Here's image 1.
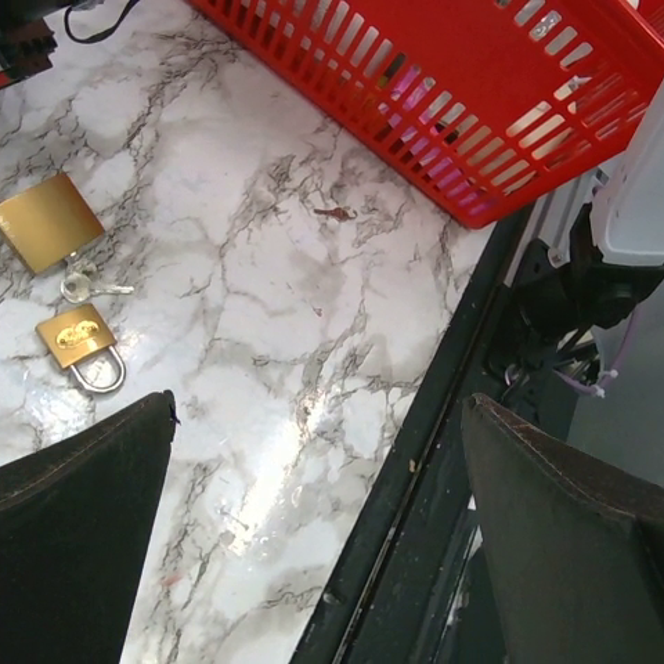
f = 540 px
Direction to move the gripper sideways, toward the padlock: left.
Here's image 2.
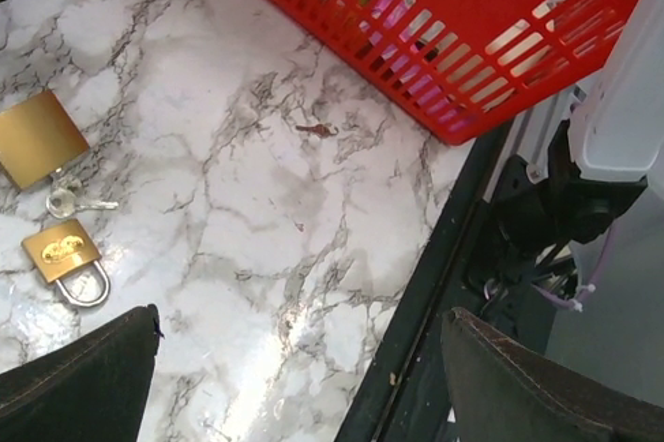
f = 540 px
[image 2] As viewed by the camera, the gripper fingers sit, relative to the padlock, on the right.
